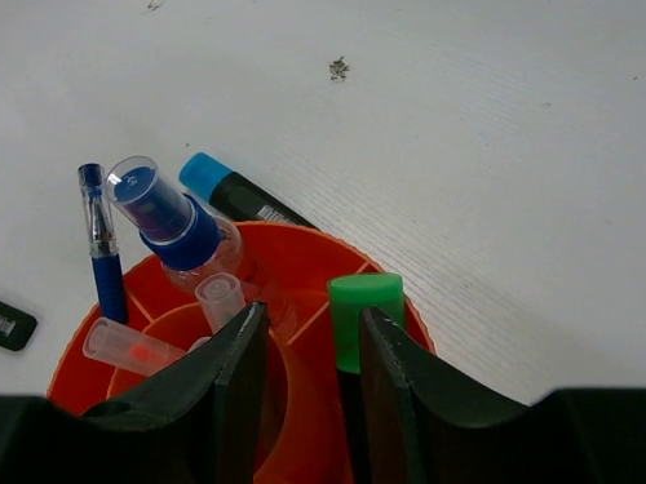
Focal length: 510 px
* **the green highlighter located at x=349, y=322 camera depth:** 16.0 centimetres.
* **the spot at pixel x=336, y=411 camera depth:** 19.3 centimetres.
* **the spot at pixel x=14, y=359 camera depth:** 31.0 centimetres.
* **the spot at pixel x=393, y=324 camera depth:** 12.3 centimetres.
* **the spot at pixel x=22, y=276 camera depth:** 33.8 centimetres.
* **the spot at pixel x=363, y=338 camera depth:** 13.6 centimetres.
